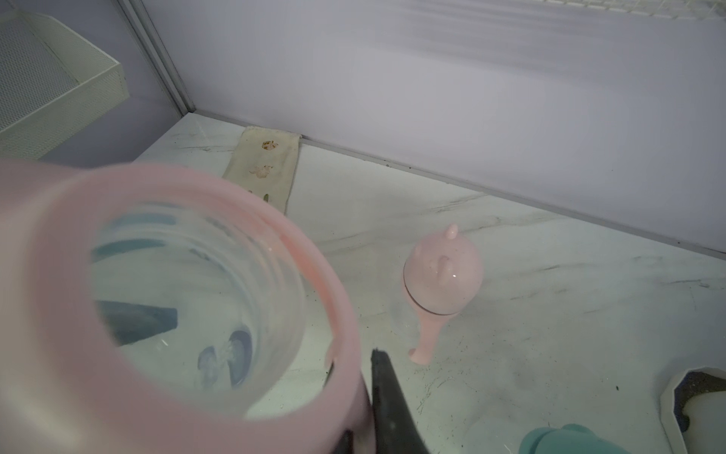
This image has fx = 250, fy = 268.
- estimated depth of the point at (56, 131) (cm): 32.6
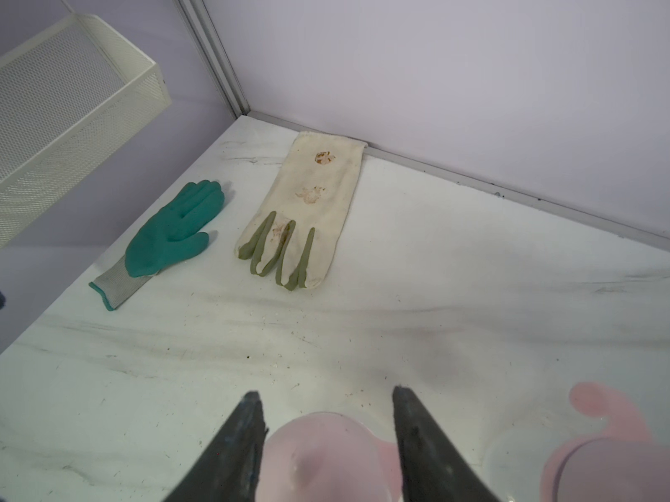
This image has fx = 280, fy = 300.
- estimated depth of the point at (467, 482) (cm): 6.1
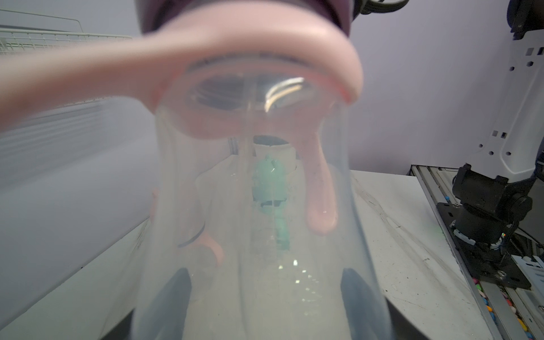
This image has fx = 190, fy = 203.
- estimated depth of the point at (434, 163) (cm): 64.4
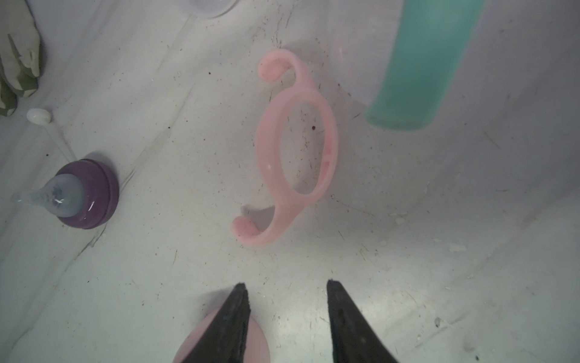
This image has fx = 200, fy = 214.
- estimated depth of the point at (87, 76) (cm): 24.0
